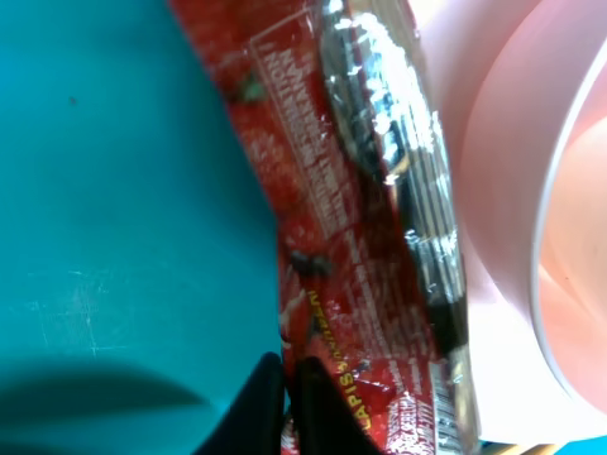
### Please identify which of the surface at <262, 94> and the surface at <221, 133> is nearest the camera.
The surface at <262, 94>.

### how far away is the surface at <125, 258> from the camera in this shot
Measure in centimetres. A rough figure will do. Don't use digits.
Eleven centimetres.

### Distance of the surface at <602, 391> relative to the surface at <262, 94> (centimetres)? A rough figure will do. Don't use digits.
Ten centimetres.

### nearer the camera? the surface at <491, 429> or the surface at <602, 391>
The surface at <602, 391>.

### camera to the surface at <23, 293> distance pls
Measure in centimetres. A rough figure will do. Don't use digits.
Eleven centimetres.

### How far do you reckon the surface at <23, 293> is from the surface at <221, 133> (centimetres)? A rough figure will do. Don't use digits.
Seven centimetres.

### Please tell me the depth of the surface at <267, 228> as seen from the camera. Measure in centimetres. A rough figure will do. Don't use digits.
Twelve centimetres.

